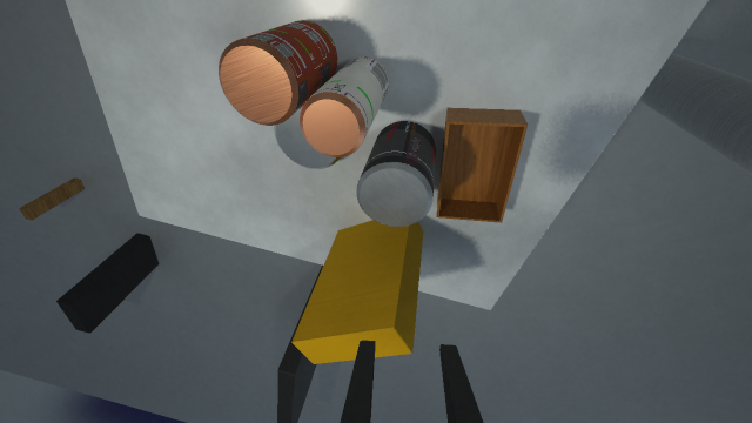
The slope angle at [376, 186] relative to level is 0°.
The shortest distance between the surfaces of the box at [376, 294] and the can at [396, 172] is 2.0 inches.
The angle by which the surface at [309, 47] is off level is 90°.
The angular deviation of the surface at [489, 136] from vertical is 90°.
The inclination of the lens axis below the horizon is 52°.
